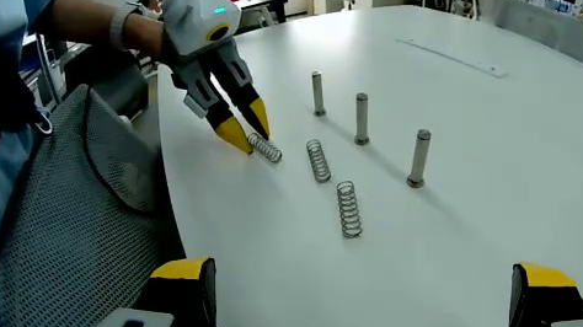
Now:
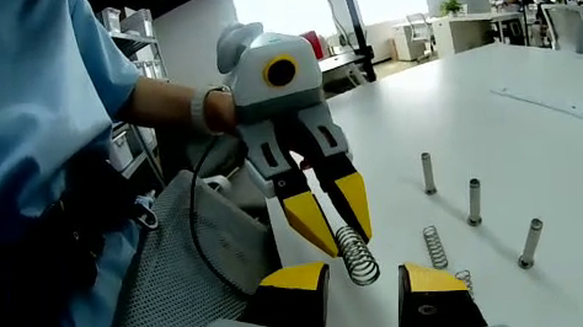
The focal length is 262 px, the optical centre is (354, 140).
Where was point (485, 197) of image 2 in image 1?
[375, 121]
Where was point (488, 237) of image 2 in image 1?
[376, 156]
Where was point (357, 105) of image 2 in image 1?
[263, 42]
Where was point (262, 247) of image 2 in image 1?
[152, 167]
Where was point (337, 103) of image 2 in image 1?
[244, 40]
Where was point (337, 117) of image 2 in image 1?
[243, 51]
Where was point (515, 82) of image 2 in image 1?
[424, 37]
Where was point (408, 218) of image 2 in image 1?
[295, 135]
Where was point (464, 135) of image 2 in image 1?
[362, 71]
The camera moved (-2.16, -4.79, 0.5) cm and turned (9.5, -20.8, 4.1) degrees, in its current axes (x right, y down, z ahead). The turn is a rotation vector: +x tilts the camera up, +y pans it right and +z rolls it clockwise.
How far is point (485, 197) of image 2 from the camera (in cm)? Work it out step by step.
Same point in image 1: (375, 121)
Lens distortion: too large to triangulate
Estimated depth ~ 29.5 cm
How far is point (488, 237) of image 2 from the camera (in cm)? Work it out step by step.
Same point in image 1: (376, 156)
Lens distortion: too large to triangulate
Estimated depth ~ 24.0 cm
